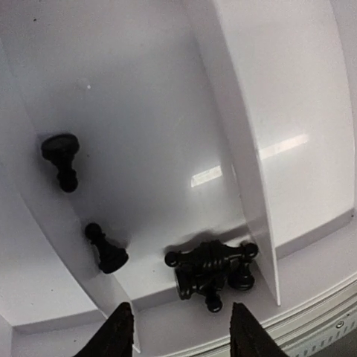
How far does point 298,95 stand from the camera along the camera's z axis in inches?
4.22

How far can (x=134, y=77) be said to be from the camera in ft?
0.311

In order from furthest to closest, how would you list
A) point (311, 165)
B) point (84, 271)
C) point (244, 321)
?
point (311, 165) → point (84, 271) → point (244, 321)

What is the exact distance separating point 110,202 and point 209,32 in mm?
84

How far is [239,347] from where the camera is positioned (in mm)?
73

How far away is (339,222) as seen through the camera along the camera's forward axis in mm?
141

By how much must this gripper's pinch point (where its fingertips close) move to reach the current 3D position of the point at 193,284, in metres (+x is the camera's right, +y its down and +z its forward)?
(0.006, -0.001, 0.030)

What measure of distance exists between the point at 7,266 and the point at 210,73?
0.147 metres

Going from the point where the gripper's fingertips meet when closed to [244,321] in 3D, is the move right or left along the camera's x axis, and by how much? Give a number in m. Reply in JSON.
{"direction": "right", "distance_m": 0.021}

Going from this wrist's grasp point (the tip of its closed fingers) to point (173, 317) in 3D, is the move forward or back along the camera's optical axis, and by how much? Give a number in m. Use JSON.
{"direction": "forward", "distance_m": 0.034}

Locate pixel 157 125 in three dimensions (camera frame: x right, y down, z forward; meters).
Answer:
(-0.009, -0.022, 0.103)

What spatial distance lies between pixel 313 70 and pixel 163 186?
93 mm

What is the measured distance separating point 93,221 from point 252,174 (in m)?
0.075

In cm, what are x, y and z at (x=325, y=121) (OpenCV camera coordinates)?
(7.7, -3.0, 11.4)

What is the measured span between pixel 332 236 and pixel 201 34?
14.2cm

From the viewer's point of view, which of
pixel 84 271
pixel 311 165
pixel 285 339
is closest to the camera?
pixel 84 271

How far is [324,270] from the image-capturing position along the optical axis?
122mm

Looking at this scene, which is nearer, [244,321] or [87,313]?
[244,321]

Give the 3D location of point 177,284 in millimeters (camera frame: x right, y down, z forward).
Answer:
(-1, 57, 127)

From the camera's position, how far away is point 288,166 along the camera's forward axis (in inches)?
4.72

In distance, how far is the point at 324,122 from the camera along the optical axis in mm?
114

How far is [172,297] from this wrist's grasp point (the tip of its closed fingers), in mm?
46

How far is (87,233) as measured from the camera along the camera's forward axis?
0.112 meters

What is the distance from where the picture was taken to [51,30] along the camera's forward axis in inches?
3.22

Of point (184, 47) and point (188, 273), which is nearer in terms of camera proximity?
point (184, 47)

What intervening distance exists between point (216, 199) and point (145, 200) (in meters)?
0.034

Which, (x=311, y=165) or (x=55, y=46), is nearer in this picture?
(x=55, y=46)
